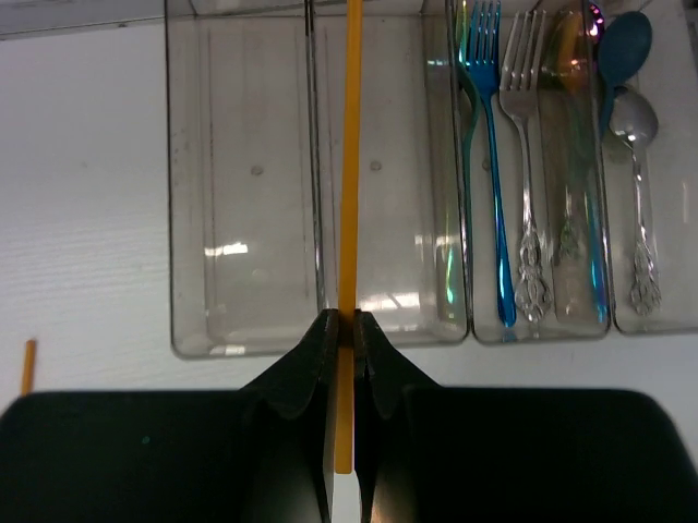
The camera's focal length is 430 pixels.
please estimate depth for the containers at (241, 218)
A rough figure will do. 284 millimetres
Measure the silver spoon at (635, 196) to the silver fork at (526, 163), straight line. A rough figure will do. 80 millimetres
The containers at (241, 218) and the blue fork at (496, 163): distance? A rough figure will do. 176 millimetres
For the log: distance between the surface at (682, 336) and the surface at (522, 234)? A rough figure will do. 135 millimetres
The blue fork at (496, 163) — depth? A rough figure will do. 291 millimetres
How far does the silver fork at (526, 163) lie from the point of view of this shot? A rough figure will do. 293 millimetres
